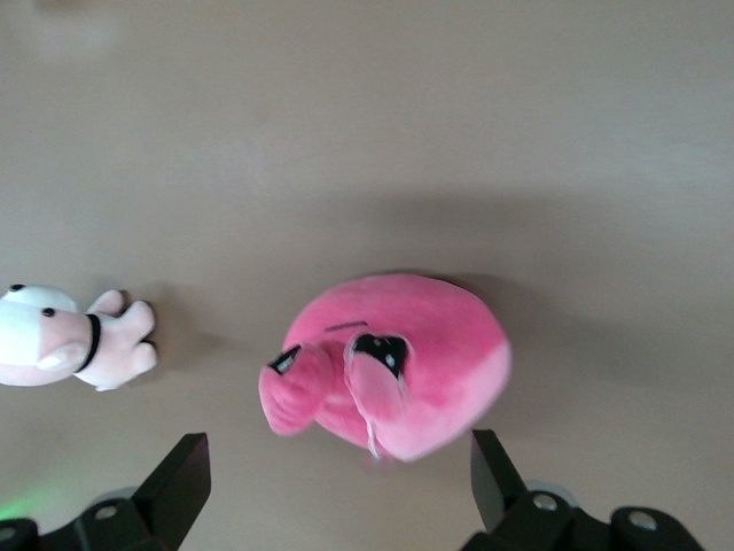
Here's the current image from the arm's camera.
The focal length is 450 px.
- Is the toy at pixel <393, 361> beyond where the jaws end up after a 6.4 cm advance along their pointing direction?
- Yes
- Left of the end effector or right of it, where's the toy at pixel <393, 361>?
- Right
